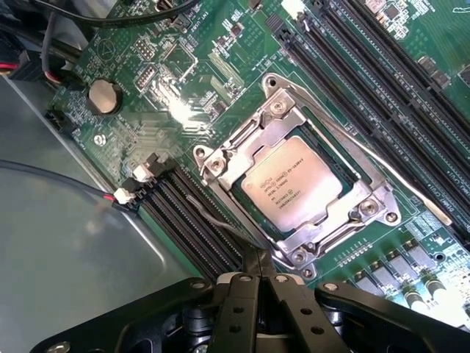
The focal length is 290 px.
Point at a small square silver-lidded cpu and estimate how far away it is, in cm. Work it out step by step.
Location: (292, 185)
Edges: (262, 212), (322, 161)
Size in the image = sqrt((322 - 262)^2 + (212 - 161)^2) = 79 px
Physical size ≈ 4.2 cm
Distance = focal length * physical size / size in the image = 290 * 4.2 / 79 = 15.4 cm
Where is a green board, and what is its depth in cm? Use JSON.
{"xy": [216, 62], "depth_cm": 15.7}
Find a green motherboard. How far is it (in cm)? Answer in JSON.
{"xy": [189, 73], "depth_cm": 16.2}
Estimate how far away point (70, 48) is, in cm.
18.8
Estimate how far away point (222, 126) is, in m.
0.163
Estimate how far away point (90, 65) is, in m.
0.177
